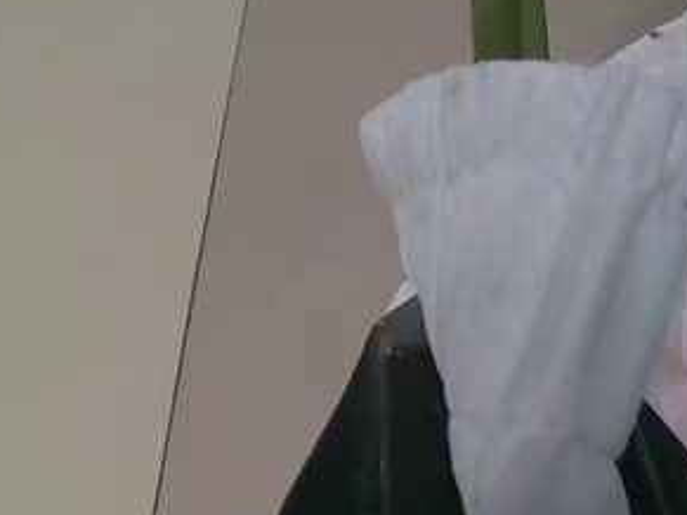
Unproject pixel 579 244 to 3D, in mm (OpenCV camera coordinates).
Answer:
(16, -1, 63)

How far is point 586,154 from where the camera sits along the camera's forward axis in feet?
0.213

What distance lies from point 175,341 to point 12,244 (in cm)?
10.7

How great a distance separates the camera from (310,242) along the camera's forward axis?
33.9 cm

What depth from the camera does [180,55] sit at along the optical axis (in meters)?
0.431

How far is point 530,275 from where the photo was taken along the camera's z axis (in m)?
0.064

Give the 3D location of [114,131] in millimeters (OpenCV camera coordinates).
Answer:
(-100, -55, 418)

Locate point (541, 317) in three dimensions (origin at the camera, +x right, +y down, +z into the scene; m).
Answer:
(0.013, 0.004, 0.063)

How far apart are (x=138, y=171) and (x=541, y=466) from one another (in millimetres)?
353

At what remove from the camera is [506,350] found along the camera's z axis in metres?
0.063

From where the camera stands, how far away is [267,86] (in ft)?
1.302

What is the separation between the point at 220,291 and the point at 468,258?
11.06 inches

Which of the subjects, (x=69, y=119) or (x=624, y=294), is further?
(x=69, y=119)

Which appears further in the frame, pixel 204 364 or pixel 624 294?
pixel 204 364

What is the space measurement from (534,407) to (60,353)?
12.46 inches

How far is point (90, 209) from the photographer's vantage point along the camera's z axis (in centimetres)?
39.3

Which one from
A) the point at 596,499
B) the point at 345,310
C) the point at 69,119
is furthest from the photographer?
the point at 69,119

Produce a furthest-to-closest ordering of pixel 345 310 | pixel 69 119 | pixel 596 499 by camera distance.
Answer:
pixel 69 119, pixel 345 310, pixel 596 499

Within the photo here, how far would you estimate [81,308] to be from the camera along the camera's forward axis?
1.194 feet

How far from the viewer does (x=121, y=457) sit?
31.8cm

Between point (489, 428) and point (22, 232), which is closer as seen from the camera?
point (489, 428)
